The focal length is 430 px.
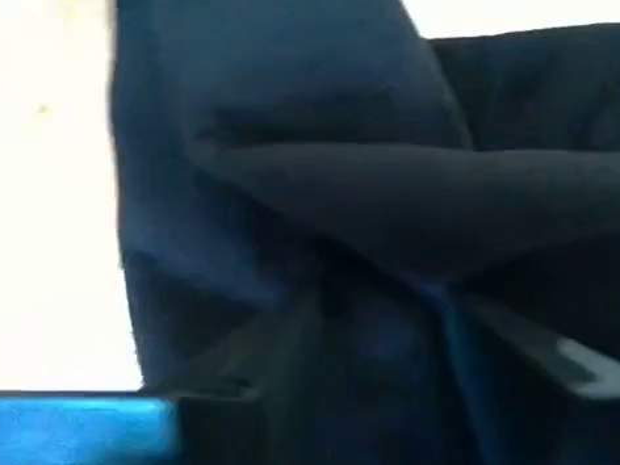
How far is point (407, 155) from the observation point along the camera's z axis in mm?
105

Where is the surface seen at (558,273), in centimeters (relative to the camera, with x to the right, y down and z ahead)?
(6.0, 1.0, 9.9)

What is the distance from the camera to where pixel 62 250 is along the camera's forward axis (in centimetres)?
16.4

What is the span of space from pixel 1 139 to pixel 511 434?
0.16 metres

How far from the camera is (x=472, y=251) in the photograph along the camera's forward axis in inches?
3.79

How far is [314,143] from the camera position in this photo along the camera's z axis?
11.2 centimetres

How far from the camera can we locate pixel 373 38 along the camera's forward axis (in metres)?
0.12

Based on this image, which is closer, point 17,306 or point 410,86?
point 410,86

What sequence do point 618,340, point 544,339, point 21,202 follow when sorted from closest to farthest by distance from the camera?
1. point 544,339
2. point 618,340
3. point 21,202

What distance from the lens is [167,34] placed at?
0.394 ft

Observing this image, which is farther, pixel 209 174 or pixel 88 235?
pixel 88 235

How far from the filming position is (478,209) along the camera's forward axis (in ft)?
0.32

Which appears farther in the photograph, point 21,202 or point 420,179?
point 21,202

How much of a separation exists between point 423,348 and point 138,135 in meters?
0.10

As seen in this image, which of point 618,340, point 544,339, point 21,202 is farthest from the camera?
point 21,202

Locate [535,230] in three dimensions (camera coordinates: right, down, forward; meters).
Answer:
(0.052, 0.000, 0.095)

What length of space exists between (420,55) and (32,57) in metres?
0.12

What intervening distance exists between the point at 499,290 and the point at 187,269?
80 millimetres

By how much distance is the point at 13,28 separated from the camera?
5.20 inches

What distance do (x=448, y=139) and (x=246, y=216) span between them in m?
0.06

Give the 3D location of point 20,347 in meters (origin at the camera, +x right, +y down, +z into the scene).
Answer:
(-0.107, 0.043, 0.163)

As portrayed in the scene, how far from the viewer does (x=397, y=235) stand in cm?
9.9

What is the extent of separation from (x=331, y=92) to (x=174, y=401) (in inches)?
3.73
